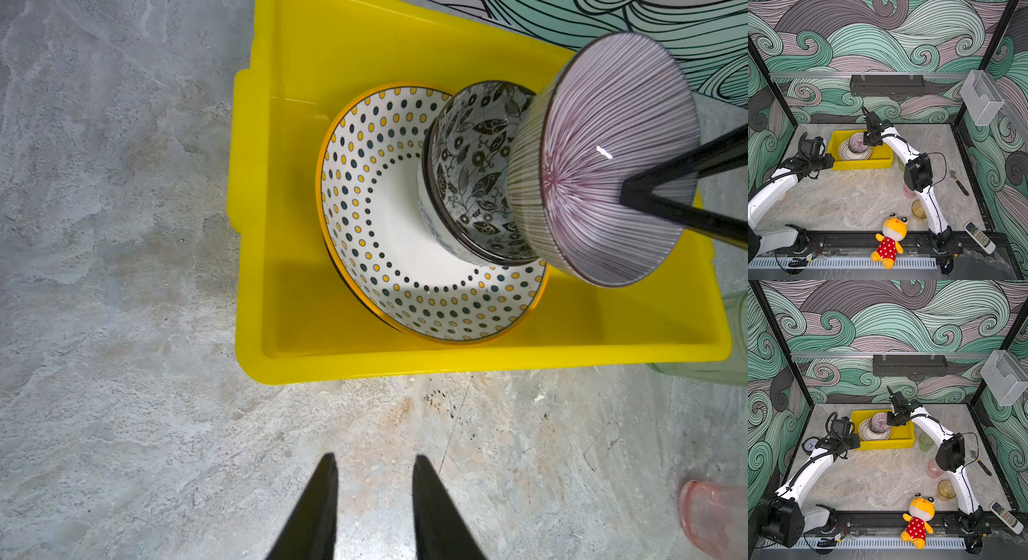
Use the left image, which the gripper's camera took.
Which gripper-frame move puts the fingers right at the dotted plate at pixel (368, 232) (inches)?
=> Left 0.0 inches; up 0.5 inches; forward 7.0 inches
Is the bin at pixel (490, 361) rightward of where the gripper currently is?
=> Yes
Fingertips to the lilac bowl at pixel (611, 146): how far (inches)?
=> 8.6 inches
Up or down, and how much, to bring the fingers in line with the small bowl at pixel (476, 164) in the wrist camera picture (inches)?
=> Up 2.2 inches
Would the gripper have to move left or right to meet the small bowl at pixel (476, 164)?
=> Right
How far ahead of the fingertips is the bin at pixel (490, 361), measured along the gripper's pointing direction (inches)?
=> 3.4 inches
